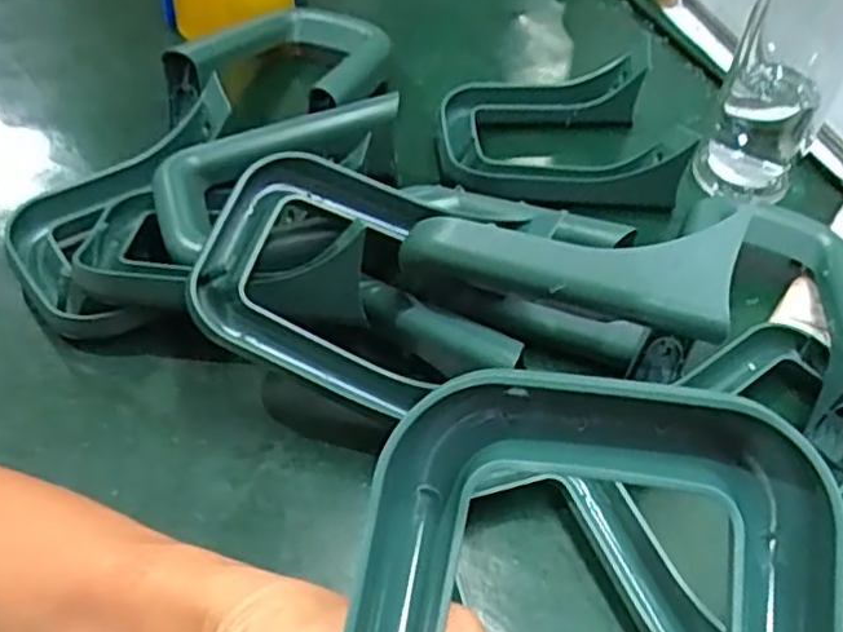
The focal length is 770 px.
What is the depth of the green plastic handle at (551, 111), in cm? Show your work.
Edge pixels: (437, 136), (697, 136)
Physical size ~ 18.1 cm
Size in pixels = 697 - 437 = 260 px
Depth = focal length * physical size / size in pixels = 770 * 18.1 / 260 = 53.6 cm
